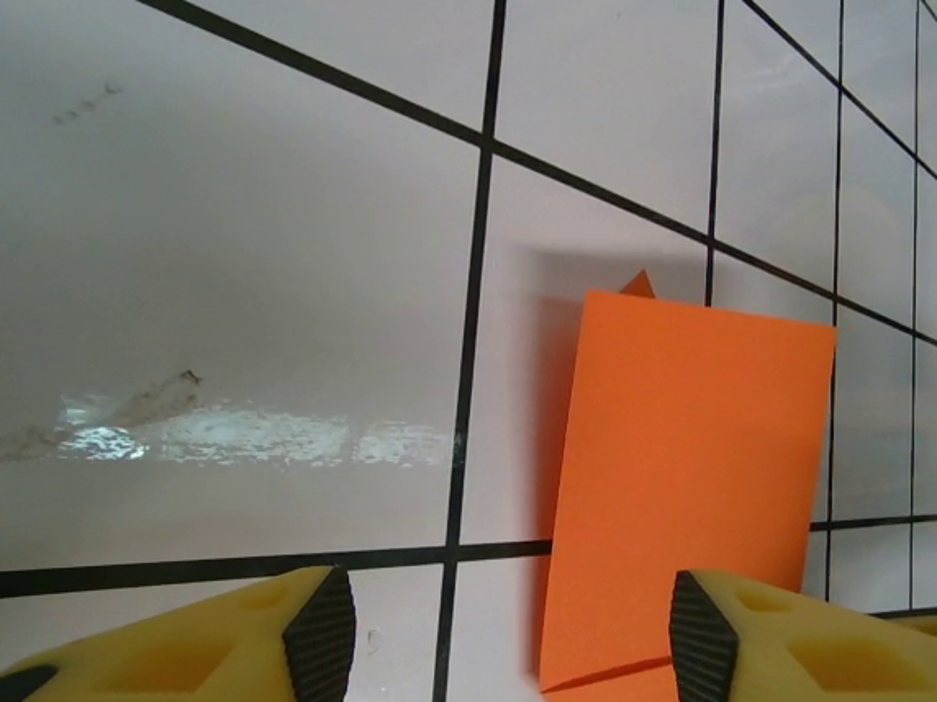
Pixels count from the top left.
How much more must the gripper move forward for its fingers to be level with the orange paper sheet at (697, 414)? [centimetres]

8.3cm.

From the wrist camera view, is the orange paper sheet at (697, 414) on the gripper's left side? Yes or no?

No.

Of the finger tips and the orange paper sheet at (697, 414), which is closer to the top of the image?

The orange paper sheet at (697, 414).

